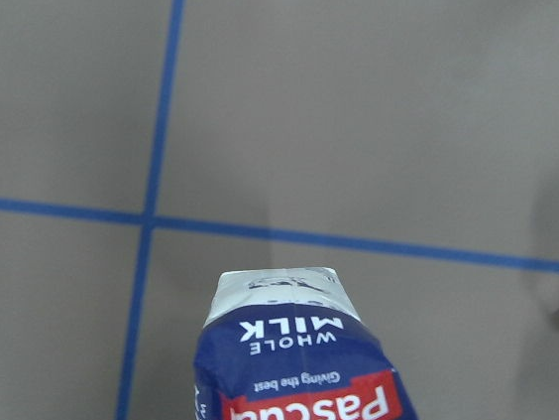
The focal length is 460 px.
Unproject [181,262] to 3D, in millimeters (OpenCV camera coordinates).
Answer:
(-80, 43, 376)

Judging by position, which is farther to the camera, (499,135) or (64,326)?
(499,135)

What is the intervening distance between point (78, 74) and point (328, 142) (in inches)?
8.43

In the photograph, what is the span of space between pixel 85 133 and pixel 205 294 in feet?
0.541

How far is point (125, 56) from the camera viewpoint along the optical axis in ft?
1.249

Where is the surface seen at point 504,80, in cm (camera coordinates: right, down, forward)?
(19.1, -10.9, 39.7)

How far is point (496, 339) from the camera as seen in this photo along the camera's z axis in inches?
15.25

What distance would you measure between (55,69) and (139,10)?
85mm

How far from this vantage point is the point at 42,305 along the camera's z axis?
1.209 feet

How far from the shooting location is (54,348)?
1.205ft

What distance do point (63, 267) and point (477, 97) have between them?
372 mm

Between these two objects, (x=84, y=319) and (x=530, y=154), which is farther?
(x=530, y=154)

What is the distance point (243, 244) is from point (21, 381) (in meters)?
0.210

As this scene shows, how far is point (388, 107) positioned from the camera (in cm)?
39.1

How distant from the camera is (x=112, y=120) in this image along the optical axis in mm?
378

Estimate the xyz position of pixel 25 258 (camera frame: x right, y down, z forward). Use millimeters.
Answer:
(-207, 40, 369)

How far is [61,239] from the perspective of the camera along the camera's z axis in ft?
1.219

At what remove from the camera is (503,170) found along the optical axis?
39.4 cm

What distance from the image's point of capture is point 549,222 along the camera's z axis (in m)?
0.394

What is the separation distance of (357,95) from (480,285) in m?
0.189

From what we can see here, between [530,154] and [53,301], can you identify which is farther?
[530,154]
